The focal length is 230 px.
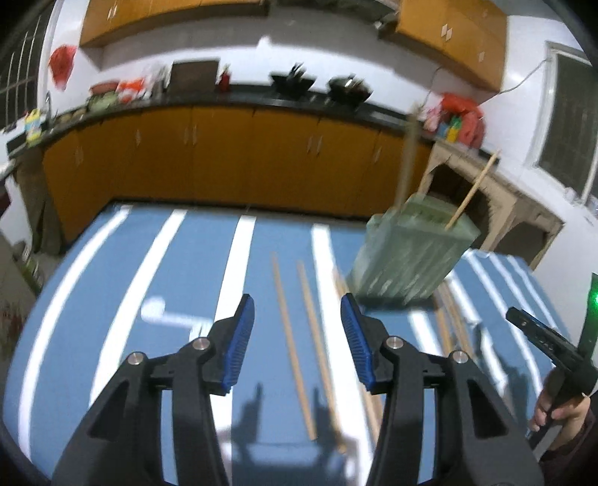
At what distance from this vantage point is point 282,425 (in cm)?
16.9

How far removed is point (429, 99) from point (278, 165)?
158.3 centimetres

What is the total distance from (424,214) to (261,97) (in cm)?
132.7

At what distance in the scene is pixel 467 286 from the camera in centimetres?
37.4

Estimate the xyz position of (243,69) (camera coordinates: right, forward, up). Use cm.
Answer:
(-43.4, 139.4, 137.8)

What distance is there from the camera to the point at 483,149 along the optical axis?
1466mm

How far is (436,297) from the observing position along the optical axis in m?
0.336

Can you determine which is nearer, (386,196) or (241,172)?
(241,172)

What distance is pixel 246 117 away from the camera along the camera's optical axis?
1.170 metres

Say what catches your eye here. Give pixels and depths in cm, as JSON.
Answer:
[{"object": "pale green utensil holder", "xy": [411, 254], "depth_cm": 23.9}]

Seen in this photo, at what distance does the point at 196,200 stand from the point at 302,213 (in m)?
0.783

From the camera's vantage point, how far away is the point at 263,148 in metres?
1.309

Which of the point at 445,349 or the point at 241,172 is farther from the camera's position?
the point at 241,172

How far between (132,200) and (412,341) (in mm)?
1964

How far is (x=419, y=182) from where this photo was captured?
1451mm

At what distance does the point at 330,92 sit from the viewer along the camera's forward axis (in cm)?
136.2

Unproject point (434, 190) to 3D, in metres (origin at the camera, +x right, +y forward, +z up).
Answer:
(0.998, 1.439, 0.391)

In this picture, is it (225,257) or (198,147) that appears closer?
(225,257)
